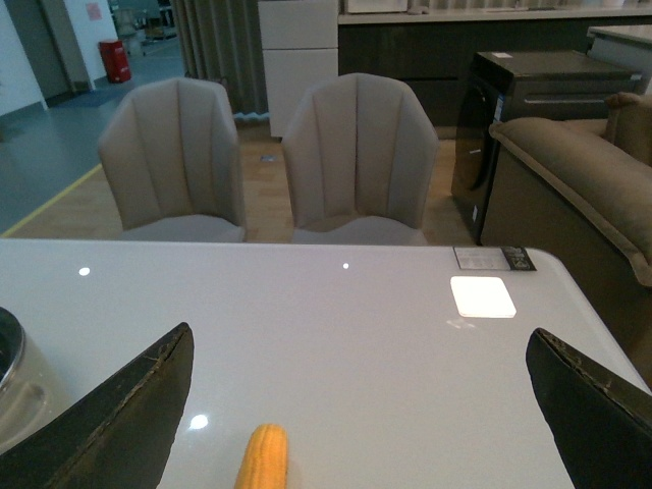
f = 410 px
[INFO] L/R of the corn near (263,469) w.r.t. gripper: Left
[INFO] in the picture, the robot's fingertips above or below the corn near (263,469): Above
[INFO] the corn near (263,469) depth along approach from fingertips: 0.14m
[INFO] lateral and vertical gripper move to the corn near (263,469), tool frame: Left: 0.06m and down: 0.28m
